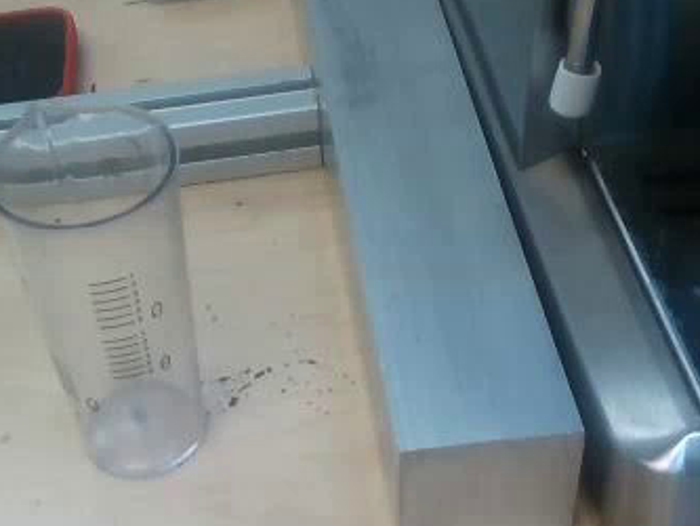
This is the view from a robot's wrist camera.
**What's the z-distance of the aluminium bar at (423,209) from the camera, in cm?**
Around 41.0cm

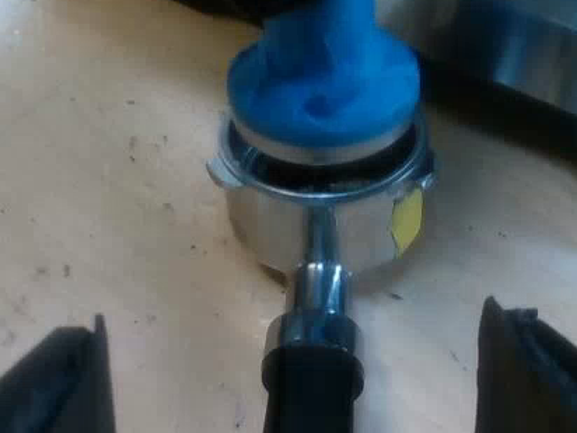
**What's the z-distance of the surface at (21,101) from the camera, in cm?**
Around 30.5cm

